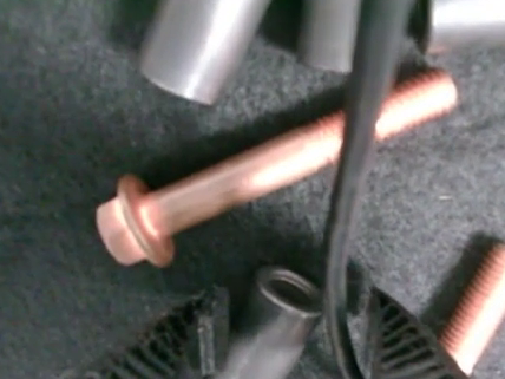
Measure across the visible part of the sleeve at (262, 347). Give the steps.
Real size ≈ 1.6 cm
Edge pixels: (236, 335), (296, 363)
Size in pixels = √((296 - 236)² + (363 - 335)²) = 66 px
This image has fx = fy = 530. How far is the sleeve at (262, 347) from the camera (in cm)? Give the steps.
Depth = focal length × real size / size in pixels = 530 × 1.6 / 66 = 12.8 cm
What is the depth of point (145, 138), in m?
0.135
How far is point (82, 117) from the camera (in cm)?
13.5
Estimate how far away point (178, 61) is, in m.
0.107
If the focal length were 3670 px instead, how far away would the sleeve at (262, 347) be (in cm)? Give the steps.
Depth = focal length × real size / size in pixels = 3670 × 1.6 / 66 = 89.0 cm
